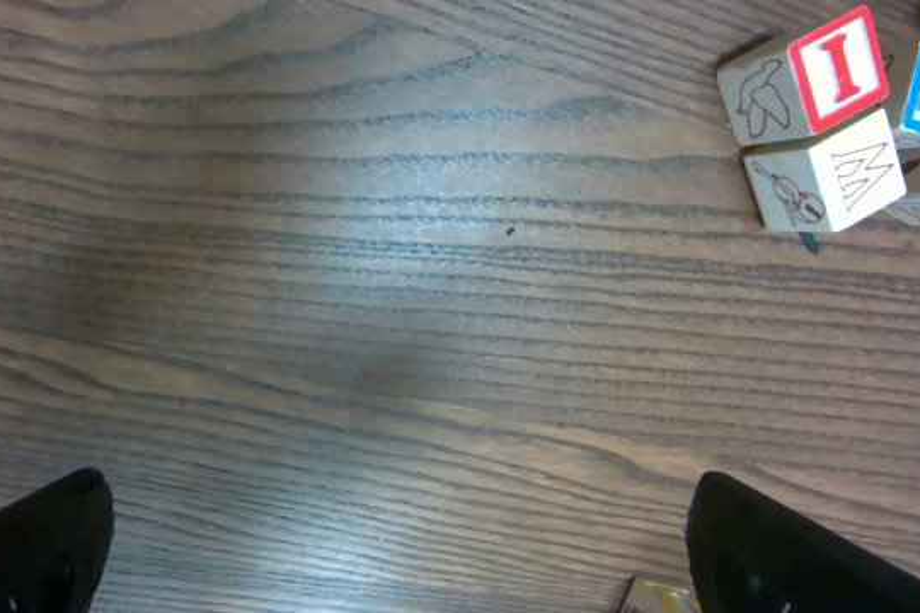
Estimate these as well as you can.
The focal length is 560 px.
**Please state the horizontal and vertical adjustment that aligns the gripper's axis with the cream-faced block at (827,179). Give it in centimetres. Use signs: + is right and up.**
14, 3

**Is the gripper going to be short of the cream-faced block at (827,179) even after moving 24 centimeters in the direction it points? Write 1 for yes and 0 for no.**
0

